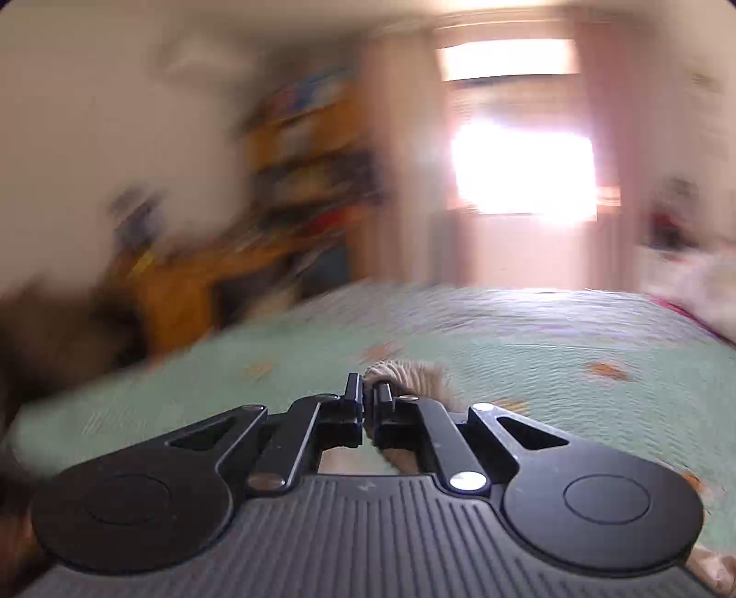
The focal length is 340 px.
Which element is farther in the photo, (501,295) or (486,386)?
(501,295)

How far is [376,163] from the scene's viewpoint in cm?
237.8

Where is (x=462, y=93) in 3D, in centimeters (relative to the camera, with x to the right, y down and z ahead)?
(69.3, -152.6, 216.2)

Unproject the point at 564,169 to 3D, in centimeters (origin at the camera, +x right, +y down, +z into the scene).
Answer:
(153.8, -101.6, 225.6)

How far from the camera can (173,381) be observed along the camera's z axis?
71.4cm

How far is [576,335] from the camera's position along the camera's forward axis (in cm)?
86.2

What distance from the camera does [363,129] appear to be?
2.321 metres

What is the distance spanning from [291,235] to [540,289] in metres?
1.744

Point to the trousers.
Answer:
(391, 370)

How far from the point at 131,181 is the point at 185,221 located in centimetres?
51.1

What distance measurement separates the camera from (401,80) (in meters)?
2.289

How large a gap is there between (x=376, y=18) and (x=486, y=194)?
1716 mm

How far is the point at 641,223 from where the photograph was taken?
5.835 ft

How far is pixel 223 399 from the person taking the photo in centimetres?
65.0

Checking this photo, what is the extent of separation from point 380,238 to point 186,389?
2101mm

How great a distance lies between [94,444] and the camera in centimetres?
43.6

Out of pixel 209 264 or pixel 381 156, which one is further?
pixel 381 156

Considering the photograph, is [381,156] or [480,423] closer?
[480,423]
